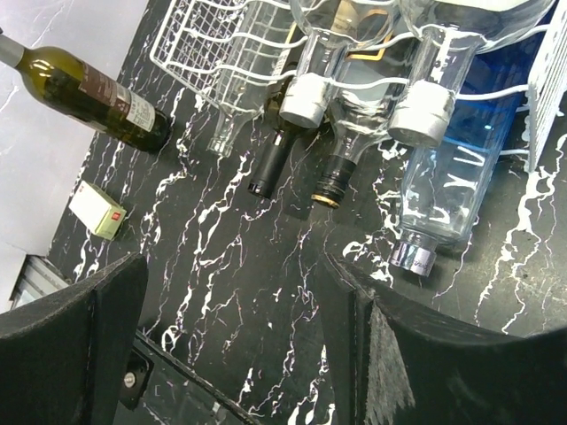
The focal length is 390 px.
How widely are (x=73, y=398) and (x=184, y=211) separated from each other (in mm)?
469

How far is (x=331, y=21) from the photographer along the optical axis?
0.295 metres

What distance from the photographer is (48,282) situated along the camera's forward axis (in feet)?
2.207

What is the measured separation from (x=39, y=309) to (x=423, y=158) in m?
0.294

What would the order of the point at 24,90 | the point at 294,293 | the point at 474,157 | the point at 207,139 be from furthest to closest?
the point at 24,90, the point at 207,139, the point at 294,293, the point at 474,157

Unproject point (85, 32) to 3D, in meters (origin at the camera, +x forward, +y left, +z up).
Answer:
(0.694, 0.374, 0.340)

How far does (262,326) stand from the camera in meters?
0.432

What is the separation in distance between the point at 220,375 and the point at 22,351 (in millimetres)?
415

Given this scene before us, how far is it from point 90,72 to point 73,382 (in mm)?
504

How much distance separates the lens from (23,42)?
618mm

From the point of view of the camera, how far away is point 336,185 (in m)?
0.366

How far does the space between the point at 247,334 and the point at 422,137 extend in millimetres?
299

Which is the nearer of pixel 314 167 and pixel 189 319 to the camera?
pixel 314 167

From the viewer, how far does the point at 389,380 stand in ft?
0.256

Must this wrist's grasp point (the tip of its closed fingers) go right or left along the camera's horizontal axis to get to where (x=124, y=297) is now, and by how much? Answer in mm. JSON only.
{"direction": "left", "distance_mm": 31}

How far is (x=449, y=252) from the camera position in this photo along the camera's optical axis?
35.9cm

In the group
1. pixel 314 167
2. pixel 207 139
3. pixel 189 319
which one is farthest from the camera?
pixel 207 139

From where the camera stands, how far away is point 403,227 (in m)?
0.322

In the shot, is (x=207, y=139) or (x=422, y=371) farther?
(x=207, y=139)

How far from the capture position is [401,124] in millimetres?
242

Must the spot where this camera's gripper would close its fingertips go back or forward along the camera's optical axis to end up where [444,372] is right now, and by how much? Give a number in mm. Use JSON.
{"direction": "back", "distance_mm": 90}

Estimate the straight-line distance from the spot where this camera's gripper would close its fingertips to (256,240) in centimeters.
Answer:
31.9

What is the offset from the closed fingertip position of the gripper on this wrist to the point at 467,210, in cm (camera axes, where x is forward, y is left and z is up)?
(15.4, -15.9, 2.1)

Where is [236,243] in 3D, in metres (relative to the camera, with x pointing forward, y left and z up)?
(0.480, 0.059, -0.038)

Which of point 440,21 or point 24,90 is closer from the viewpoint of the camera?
point 440,21

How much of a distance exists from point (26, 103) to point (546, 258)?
2.553 feet

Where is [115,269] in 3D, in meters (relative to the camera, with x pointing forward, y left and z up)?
(0.115, 0.052, -0.018)
